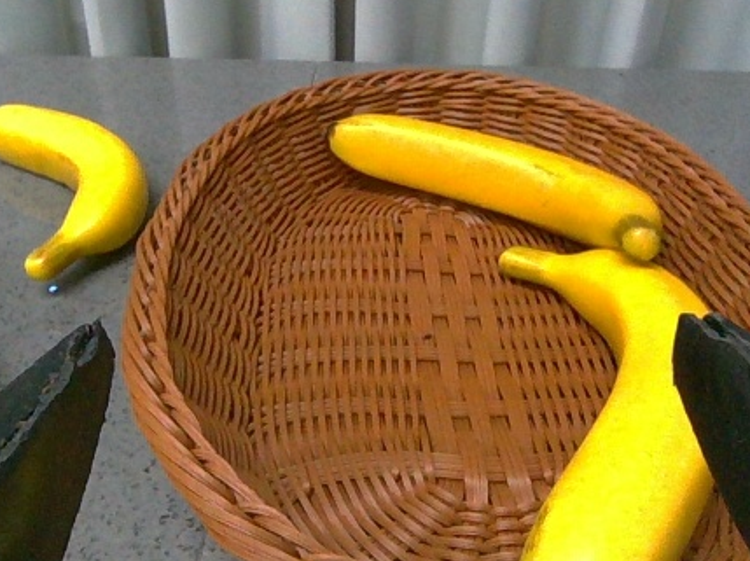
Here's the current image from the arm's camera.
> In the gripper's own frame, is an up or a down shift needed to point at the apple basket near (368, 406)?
down
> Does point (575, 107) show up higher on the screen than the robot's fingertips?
yes
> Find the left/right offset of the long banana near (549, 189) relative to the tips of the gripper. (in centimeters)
right: 10.7
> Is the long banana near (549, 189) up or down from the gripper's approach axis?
down
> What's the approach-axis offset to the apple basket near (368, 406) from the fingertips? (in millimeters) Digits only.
116
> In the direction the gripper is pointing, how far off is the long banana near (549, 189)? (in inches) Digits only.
8.6
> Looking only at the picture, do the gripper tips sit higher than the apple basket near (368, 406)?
yes
